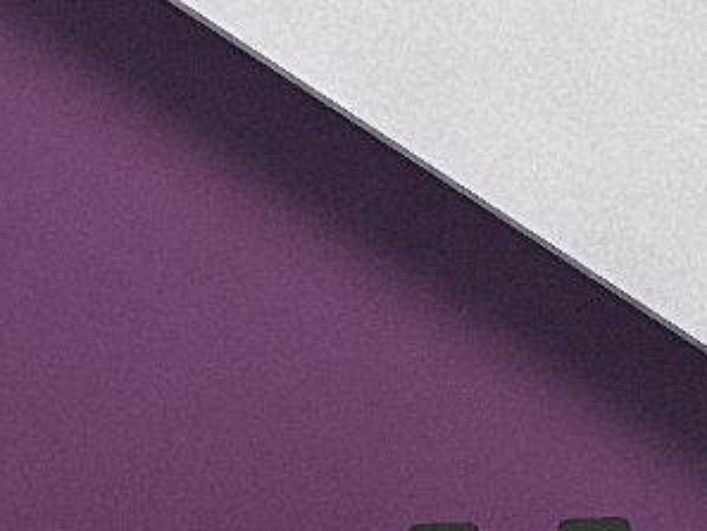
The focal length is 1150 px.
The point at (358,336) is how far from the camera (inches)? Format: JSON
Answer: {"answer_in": 5.8}
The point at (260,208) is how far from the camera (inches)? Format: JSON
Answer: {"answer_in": 5.7}
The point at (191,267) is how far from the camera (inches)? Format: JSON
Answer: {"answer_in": 5.8}
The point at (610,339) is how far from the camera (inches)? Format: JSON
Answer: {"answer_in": 5.6}
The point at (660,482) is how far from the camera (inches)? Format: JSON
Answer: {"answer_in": 5.7}
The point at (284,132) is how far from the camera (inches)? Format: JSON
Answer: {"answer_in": 5.6}
